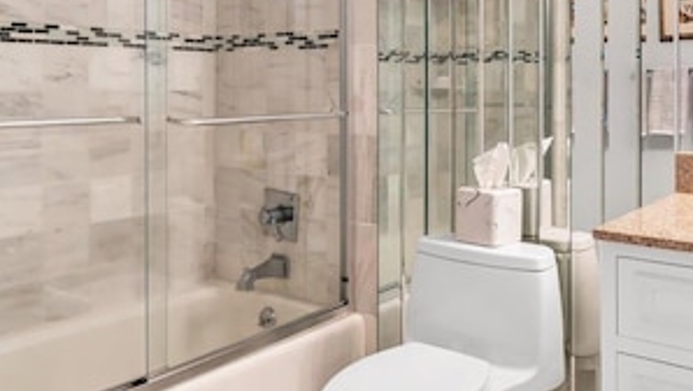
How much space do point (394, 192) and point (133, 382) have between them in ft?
2.97

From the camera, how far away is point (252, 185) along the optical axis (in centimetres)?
266

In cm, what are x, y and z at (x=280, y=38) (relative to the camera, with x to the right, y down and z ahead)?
(-21, -52, 258)

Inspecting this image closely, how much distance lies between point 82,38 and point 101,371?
40.3 inches

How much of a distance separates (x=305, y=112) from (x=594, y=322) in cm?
112

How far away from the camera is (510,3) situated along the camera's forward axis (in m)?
2.07

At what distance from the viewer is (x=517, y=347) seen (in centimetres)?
182

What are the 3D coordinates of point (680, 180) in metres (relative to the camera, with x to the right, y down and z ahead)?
(0.80, -0.04, 1.73)

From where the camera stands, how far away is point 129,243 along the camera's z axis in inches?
105

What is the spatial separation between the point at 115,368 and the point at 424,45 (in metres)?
1.27

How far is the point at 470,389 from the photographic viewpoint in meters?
1.65

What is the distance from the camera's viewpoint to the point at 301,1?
250cm

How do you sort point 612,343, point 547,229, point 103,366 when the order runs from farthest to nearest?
point 103,366, point 547,229, point 612,343

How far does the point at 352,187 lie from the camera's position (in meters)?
2.46

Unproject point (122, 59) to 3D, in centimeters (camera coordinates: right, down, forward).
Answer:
(-71, -44, 262)

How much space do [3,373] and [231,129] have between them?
0.98 meters

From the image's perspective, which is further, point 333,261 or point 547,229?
point 333,261

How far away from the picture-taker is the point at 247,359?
2176mm

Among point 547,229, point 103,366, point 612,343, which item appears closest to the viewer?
point 612,343

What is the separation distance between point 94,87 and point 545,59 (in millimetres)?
1447

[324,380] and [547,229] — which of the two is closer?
[547,229]

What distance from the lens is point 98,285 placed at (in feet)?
8.57

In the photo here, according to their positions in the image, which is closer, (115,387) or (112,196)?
(115,387)
